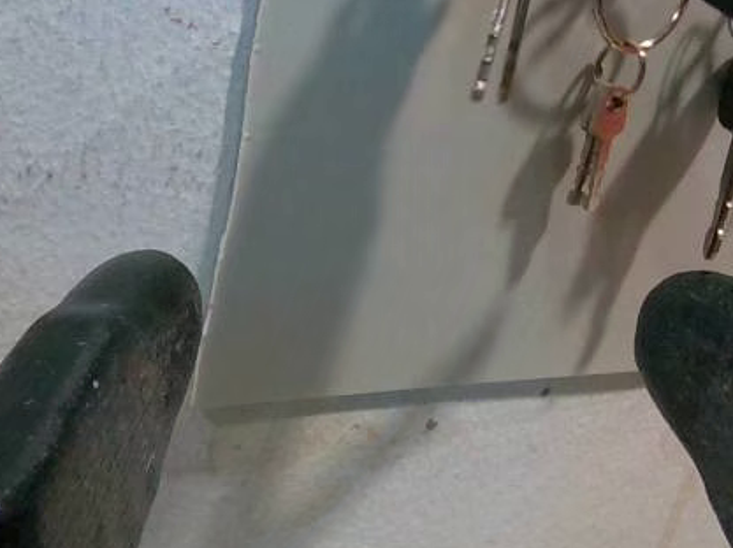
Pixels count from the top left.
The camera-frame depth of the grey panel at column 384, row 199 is 21.6 centimeters.
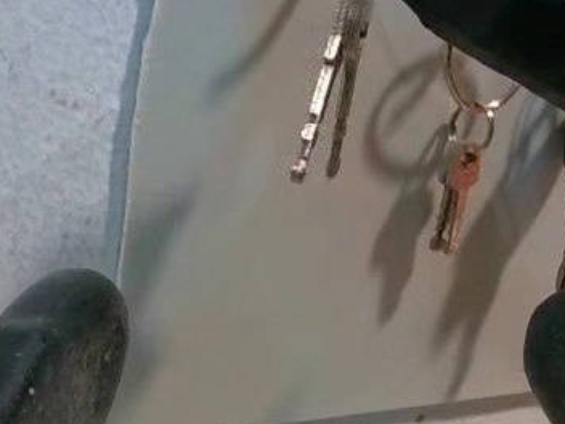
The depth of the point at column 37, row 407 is 6.6 centimeters.
